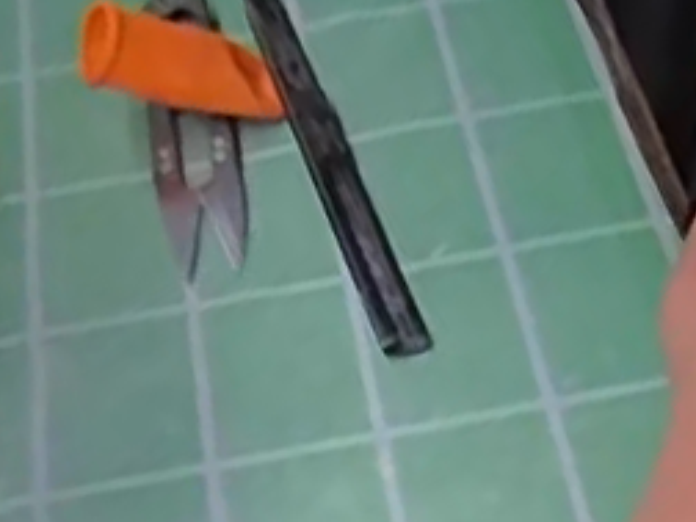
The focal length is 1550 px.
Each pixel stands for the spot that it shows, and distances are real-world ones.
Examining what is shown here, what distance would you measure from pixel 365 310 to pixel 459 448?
1.66 inches

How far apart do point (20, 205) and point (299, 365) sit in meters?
0.095

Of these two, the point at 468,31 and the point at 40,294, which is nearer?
the point at 40,294

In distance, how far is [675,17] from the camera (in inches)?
28.15

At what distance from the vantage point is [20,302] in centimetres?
37.9

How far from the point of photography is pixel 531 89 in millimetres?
406

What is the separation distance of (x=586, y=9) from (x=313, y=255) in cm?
10.5

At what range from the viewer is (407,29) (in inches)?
16.83

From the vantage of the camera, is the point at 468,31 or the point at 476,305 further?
the point at 468,31

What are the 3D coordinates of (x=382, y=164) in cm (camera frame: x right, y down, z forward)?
(0.9, -2.4, 39.2)

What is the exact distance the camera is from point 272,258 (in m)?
0.378

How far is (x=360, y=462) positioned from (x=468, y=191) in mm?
82

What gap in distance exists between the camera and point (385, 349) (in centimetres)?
35.3

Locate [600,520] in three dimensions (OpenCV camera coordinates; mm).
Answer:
(53, 54, 321)

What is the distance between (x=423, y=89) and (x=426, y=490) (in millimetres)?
121

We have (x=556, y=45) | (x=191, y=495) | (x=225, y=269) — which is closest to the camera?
(x=191, y=495)

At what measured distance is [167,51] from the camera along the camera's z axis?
0.389 meters

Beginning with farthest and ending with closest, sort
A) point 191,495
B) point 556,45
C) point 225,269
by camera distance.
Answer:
point 556,45, point 225,269, point 191,495

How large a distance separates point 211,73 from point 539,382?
0.400 ft

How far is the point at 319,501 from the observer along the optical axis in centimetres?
33.3

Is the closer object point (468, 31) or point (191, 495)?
point (191, 495)

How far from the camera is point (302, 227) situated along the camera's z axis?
38.2 cm

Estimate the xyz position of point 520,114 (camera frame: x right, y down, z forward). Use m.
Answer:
(0.044, -0.037, 0.400)
